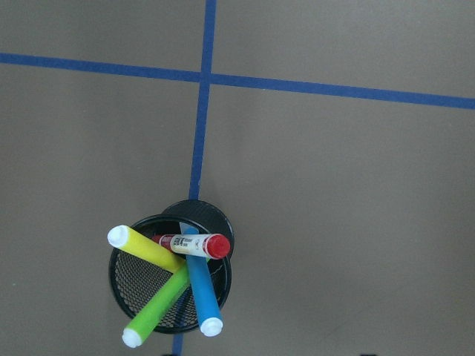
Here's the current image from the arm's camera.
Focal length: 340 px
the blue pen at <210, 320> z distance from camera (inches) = 8.7
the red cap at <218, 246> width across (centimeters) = 1.5
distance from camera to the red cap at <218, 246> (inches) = 8.4
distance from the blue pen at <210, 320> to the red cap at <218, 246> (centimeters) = 5.1
